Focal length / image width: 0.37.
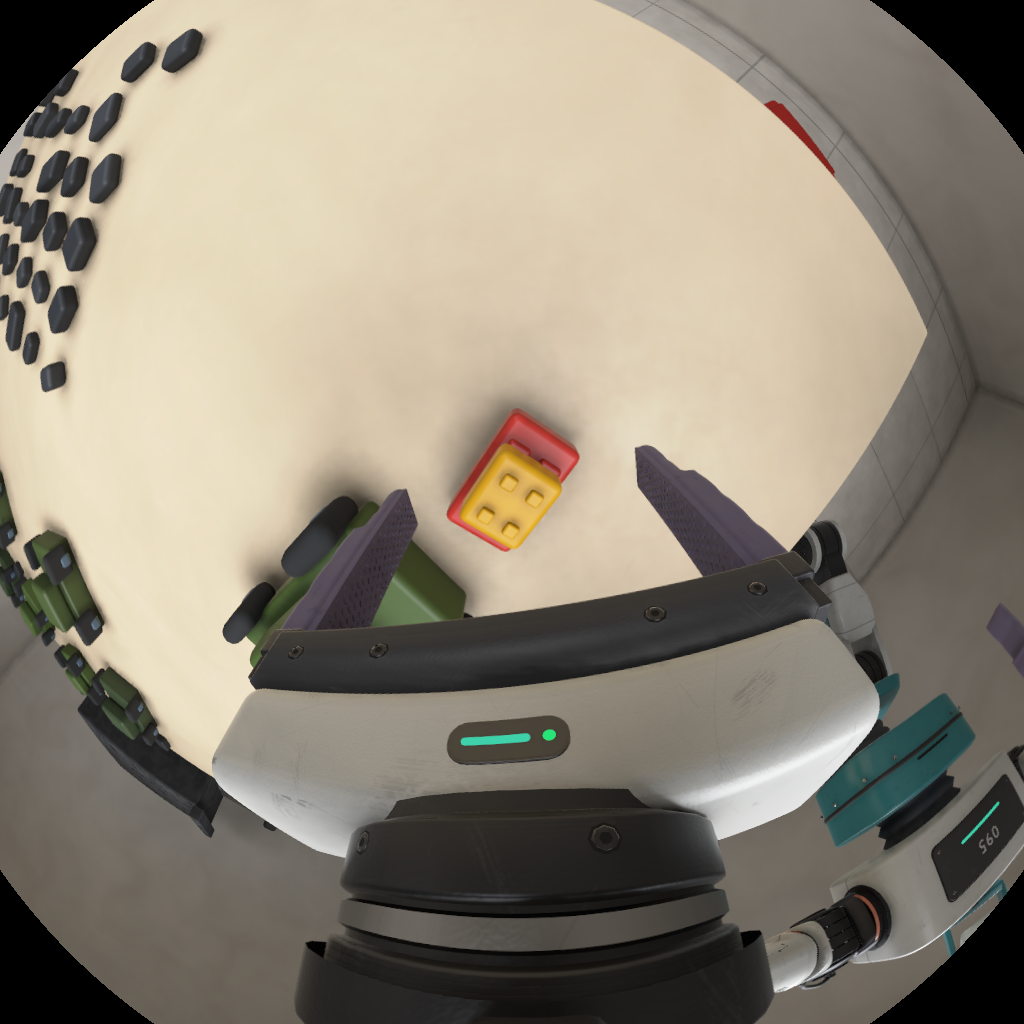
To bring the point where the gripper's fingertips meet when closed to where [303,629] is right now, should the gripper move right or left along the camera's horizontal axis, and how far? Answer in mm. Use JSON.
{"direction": "left", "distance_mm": 71}

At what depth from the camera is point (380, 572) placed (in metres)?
0.157

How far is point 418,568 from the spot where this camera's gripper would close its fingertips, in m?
0.142

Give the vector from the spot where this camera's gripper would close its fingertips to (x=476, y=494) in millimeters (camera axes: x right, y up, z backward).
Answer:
(-29, -3, -40)

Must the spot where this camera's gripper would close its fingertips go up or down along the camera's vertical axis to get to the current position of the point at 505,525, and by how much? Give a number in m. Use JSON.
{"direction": "down", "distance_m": 0.023}

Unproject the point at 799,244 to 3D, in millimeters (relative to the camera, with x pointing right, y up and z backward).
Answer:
(251, 234, -200)

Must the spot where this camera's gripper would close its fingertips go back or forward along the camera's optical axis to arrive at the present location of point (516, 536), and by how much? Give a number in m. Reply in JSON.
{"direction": "forward", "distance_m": 0.052}

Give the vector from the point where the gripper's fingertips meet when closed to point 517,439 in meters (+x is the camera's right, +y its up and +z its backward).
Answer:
(-0.002, 0.036, -0.051)

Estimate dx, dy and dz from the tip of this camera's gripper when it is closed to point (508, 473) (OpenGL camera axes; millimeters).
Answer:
(-8, 10, -30)

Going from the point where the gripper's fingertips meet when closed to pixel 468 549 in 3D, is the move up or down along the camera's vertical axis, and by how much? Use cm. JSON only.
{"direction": "down", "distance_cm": 4.7}

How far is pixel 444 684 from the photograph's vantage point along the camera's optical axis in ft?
0.209

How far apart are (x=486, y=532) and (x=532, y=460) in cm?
5.9

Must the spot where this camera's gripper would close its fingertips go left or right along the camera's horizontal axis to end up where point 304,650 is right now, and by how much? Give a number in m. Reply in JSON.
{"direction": "left", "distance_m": 0.056}

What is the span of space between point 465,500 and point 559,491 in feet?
0.215

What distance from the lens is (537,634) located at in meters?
0.072

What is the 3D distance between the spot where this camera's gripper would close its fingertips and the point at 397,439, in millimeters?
135

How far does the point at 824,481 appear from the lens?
0.970 feet

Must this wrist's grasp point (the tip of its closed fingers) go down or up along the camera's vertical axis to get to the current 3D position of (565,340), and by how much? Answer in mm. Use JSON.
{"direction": "up", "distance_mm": 112}

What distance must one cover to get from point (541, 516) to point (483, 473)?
4.9 cm

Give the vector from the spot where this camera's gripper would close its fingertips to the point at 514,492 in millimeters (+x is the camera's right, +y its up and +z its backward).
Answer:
(-4, -1, -38)
